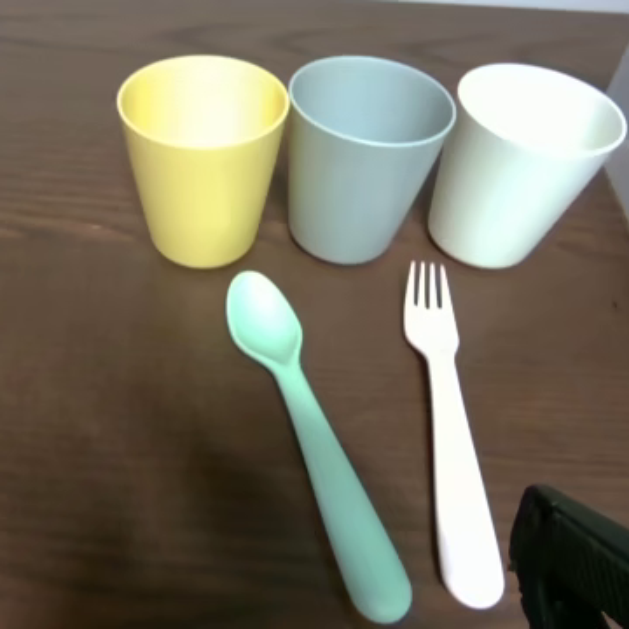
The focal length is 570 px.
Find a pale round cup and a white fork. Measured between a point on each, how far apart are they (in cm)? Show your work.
Pale round cup: pixel (528, 112), depth ≈ 29.2 cm
White fork: pixel (469, 558), depth ≈ 20.2 cm
Difference across the image ≈ 20.4 cm
Depth difference = 29.2 − 20.2 = 9.0 cm
Total distance = √(difference across the image² + depth difference²) = √(20.4² + 9.0²) = 22.3 cm
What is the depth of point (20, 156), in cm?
35.2
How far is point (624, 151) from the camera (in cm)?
35.3
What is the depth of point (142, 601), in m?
0.195
